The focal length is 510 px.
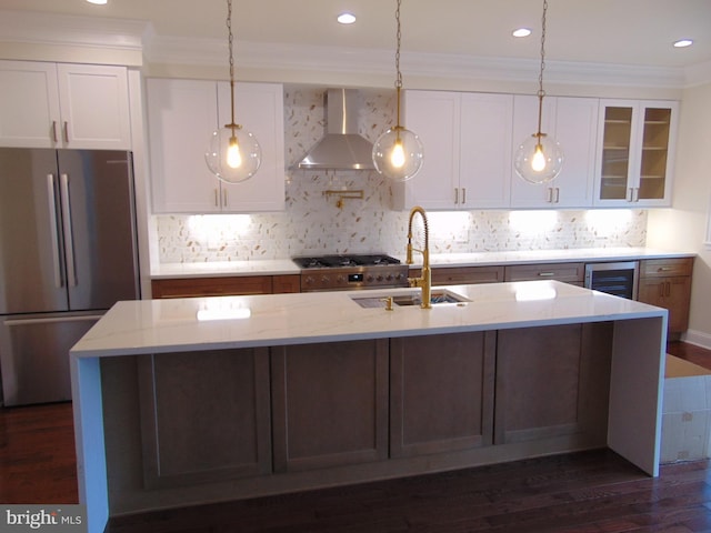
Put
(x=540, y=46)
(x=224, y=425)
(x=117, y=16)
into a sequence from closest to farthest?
(x=224, y=425), (x=117, y=16), (x=540, y=46)

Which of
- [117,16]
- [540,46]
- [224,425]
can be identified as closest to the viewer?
[224,425]

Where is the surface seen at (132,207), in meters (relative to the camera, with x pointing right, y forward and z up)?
(-1.63, 3.71, 0.43)

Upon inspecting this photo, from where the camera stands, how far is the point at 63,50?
3541mm

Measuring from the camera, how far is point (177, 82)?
4000 millimetres

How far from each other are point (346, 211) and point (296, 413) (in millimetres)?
2646

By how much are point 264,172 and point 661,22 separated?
317 centimetres

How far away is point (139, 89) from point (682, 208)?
5143 millimetres

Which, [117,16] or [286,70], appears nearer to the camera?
[117,16]

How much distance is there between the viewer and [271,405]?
2.45 meters

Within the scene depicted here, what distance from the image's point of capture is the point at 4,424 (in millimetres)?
3373

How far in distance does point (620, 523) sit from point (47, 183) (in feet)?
13.0

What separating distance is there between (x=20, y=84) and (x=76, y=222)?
101 cm

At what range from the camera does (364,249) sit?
193 inches

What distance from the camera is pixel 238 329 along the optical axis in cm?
222

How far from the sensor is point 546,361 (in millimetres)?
2812

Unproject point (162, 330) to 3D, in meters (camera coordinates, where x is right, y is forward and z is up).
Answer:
(-0.84, 2.20, -0.28)

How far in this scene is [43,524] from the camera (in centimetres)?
222

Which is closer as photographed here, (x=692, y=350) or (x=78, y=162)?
(x=78, y=162)

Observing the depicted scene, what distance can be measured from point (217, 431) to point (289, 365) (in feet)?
1.49

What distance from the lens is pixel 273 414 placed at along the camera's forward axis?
245 centimetres

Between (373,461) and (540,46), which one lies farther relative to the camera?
(540,46)

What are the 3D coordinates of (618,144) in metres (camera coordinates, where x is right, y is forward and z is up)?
(2.60, 5.03, 1.21)
